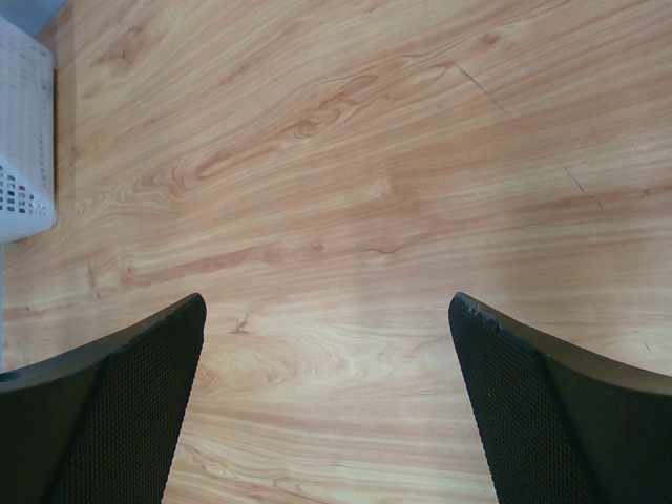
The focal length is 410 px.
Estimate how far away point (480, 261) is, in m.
0.248
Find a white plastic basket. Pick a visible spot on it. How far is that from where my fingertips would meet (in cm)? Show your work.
Where the fingertips would meet: pixel (328, 306), depth ≈ 14.9 cm
White plastic basket: pixel (26, 62), depth ≈ 56.7 cm
Forward = object depth - fingertip depth = 56.7 - 14.9 = 41.8 cm
Right of the fingertips ≈ -42.9 cm
Down from the fingertips ≈ -28.5 cm
Distance = √(forward² + right² + down²) = √(41.8² + (-42.9)² + (-28.5)²) = 66.3 cm
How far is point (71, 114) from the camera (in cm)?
57.9
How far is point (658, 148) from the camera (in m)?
0.201
